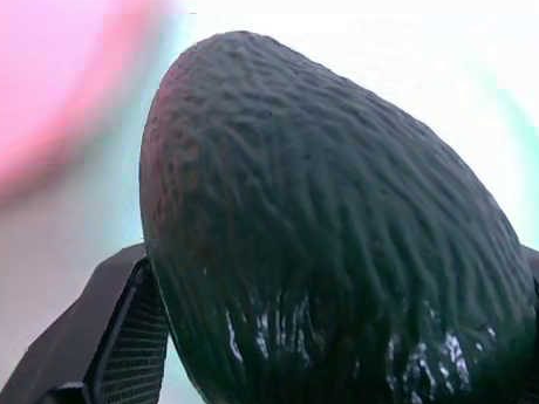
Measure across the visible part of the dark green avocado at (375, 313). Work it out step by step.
Actual size ≈ 6.7 cm
Opposite edges: (139, 172), (516, 398)
Size in pixels = √((516 − 139)² + (398 − 172)²) = 440 px
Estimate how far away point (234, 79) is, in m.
0.077
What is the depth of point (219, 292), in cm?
5.9
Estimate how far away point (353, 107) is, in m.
0.069
